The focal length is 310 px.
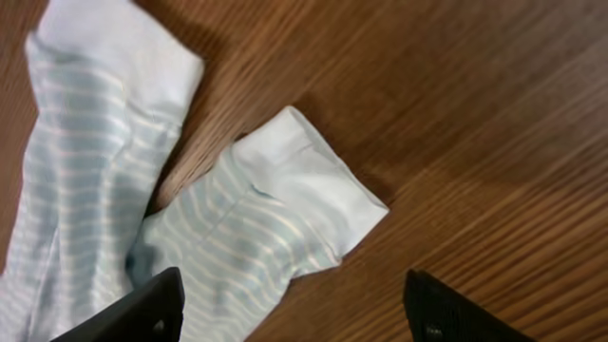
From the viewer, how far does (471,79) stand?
0.12 m

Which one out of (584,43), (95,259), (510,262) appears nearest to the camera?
(584,43)

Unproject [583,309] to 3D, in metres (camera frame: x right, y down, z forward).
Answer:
(0.136, 0.067, 0.147)

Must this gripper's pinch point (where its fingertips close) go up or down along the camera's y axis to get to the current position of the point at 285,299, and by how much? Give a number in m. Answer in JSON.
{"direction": "down", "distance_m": 0.040}

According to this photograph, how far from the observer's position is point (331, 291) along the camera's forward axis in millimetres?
170

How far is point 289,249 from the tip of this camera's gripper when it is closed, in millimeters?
66

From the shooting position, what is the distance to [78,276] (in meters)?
0.19

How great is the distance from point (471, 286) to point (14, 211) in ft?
0.89

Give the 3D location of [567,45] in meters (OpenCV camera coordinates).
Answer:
(0.098, -0.046, 0.113)

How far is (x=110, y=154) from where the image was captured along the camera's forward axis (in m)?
0.16

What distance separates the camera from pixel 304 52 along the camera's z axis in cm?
13.0

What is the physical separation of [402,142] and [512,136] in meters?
0.04

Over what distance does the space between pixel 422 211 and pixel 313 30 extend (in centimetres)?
9.4

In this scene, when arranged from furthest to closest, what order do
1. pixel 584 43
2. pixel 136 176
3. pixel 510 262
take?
pixel 136 176 > pixel 510 262 > pixel 584 43

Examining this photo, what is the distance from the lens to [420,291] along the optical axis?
85 millimetres

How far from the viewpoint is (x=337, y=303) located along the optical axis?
6.75 inches

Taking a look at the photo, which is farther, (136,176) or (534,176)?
(136,176)

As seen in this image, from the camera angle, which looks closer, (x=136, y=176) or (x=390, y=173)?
(x=390, y=173)

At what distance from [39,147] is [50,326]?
5.50 inches

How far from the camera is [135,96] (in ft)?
0.48

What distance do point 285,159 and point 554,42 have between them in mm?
114

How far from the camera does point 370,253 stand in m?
0.16

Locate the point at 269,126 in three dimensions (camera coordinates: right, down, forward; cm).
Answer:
(-1.4, -1.9, 13.9)

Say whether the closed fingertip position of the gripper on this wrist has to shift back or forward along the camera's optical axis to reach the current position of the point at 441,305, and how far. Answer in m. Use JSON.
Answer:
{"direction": "back", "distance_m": 0.022}

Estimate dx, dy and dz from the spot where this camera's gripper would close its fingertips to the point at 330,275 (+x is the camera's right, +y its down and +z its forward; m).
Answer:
(0.016, 0.022, 0.071)

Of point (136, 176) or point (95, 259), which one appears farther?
point (95, 259)

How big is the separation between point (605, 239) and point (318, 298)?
0.14 meters
